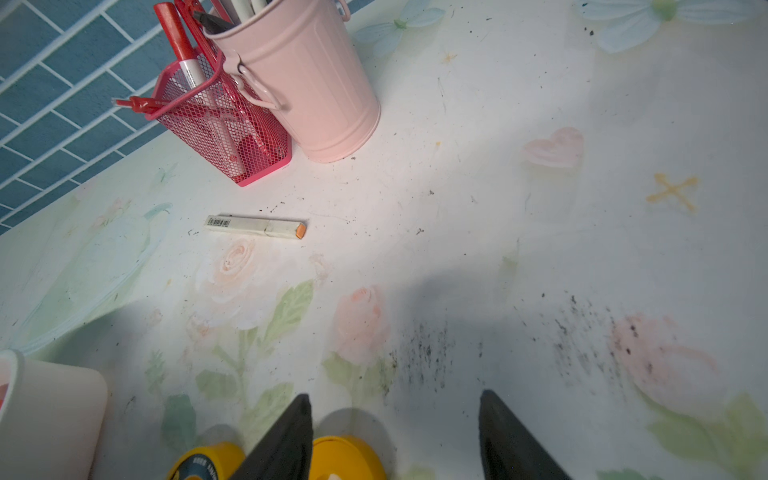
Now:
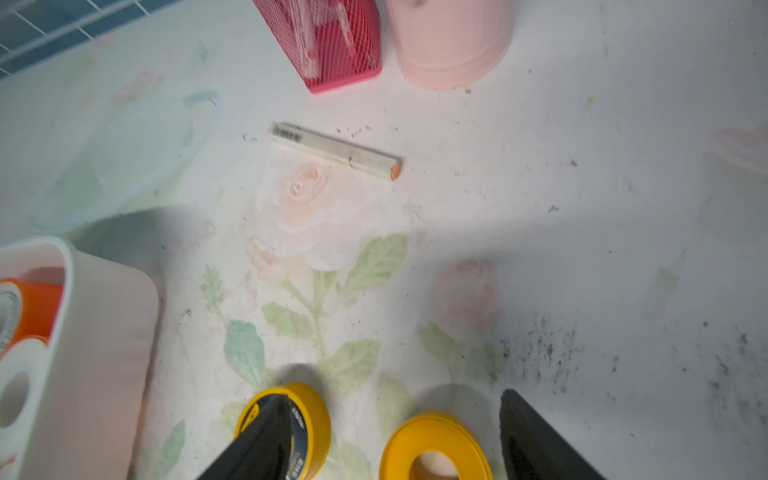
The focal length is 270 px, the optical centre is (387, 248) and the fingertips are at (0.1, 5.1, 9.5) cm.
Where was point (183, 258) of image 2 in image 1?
[133, 349]
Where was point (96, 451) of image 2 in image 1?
out of view
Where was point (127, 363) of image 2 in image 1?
[68, 467]
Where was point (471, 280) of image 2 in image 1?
[363, 306]
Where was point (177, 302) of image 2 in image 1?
[124, 392]
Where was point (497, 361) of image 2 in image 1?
[388, 373]
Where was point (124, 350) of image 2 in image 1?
[64, 455]
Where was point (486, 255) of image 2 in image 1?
[373, 282]
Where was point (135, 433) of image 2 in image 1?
out of view
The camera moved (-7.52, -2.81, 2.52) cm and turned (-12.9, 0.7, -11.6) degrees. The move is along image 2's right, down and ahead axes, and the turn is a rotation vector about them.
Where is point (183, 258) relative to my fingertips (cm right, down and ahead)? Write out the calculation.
In image 1: (133, 349)
Lens distortion: small
Corrected for the turn = (133, 349) rotated by (12.9, -0.7, 11.6) degrees = (127, 234)
Disparity in x = 127 − 183 = -56 px
Pixels from centre = 127 − 387 = -260 px
Depth = (focal length × move right − pixels from centre × move ahead) / disparity = (270 × (-7.52) − (-260) × 2.52) / (-56) = (-2030.4 − (-655.2)) / (-56) = -1375.2 / (-56) = 24.6 cm
Right of the camera = (x − centre x) × depth / focal length = (183 − 387) × 24.6 / 270 = -18.6 cm
Down from the camera = (y − centre y) × depth / focal length = (258 − 248) × 24.6 / 270 = 0.9 cm
From the fingertips = (right, down, depth) − fingertips = (-18.6, 0.9, 24.6) − (0.1, 5.1, 9.5) = (-18.7, -4.2, 15.1) cm
Between the fingers? no
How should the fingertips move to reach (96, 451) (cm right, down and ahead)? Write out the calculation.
In image 1: out of view, so can't triangulate
Estimated depth ≈ 17.2 cm
Right of the camera ≈ -18.7 cm
Down from the camera ≈ 12.1 cm
From the fingertips = (right, down, depth) − fingertips = (-18.7, 12.1, 17.2) − (0.1, 5.1, 9.5) = (-18.8, 7.0, 7.7) cm
Between the fingers? no
